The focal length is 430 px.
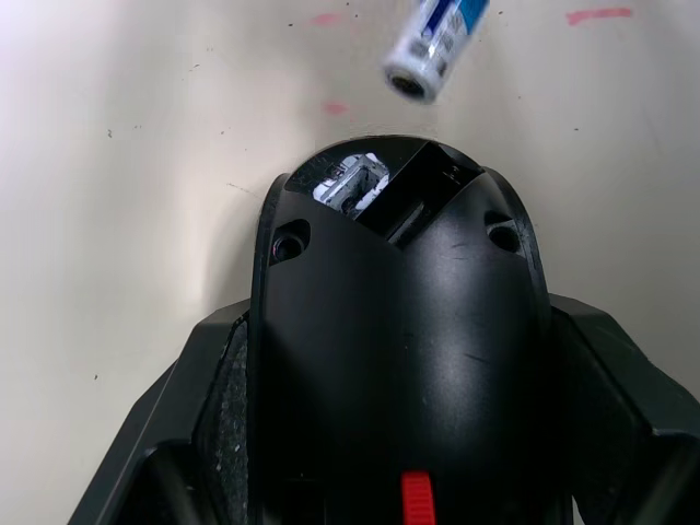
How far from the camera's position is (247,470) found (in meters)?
0.070

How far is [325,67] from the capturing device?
0.140m

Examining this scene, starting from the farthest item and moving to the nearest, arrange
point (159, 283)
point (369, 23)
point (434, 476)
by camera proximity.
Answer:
point (369, 23), point (159, 283), point (434, 476)

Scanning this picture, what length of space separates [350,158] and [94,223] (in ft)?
0.262

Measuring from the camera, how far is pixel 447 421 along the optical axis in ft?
0.237

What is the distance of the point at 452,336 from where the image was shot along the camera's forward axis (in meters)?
0.077

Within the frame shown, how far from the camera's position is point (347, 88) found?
137mm

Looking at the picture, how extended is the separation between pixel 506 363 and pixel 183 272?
0.277 ft

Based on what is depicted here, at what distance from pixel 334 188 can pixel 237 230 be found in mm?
42

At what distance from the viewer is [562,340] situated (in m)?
0.077

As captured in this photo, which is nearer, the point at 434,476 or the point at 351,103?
the point at 434,476

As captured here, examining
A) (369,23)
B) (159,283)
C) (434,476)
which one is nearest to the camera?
(434,476)

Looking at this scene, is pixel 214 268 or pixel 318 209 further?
pixel 214 268

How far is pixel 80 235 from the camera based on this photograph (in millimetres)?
120

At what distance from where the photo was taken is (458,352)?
0.250ft

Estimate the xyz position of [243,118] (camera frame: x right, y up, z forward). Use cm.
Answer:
(-3.3, 4.5, 13.4)

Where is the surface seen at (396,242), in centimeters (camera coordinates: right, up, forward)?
(0.9, 0.4, 8.3)

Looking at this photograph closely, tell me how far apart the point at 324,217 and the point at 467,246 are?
0.029 meters

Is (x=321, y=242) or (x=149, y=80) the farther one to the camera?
(x=149, y=80)

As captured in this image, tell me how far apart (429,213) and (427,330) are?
2.4 cm

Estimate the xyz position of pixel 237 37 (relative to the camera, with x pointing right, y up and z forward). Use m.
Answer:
(-0.038, 0.076, 0.145)

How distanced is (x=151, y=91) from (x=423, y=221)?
0.106 metres

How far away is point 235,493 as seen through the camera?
0.065 meters
